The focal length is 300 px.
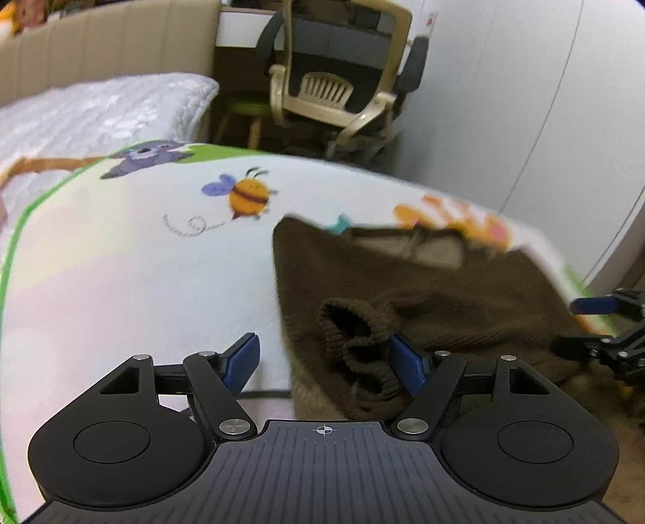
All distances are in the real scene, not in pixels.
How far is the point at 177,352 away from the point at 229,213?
0.135 m

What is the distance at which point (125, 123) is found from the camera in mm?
424

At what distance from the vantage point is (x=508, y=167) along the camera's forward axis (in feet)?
2.701

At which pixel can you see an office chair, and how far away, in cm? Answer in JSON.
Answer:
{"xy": [338, 77], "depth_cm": 91.8}

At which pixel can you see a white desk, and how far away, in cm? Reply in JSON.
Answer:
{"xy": [241, 28], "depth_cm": 86.7}

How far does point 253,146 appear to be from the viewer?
1.380 m

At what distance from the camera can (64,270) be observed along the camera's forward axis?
0.169m

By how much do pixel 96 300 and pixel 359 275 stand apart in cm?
18.0

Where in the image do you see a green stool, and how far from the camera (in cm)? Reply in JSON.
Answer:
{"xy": [246, 110], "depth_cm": 124.1}

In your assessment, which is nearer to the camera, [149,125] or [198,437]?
[198,437]

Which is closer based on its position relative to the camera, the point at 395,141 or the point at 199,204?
the point at 199,204

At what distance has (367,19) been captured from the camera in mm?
778

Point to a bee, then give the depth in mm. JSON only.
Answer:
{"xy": [246, 196], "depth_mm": 273}

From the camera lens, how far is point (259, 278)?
21.4 cm

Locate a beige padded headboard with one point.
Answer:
(109, 44)

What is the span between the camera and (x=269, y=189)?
0.944 feet

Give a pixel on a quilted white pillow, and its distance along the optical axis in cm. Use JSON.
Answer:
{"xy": [100, 109], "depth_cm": 48.5}

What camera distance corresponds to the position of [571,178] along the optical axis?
60.2 centimetres

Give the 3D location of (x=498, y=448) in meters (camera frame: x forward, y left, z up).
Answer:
(0.049, -0.037, -0.039)

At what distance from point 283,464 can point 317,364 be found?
0.308 feet

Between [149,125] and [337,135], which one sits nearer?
[149,125]

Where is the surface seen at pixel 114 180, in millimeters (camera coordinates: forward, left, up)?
(252, 221, 92)

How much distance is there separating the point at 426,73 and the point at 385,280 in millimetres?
1368
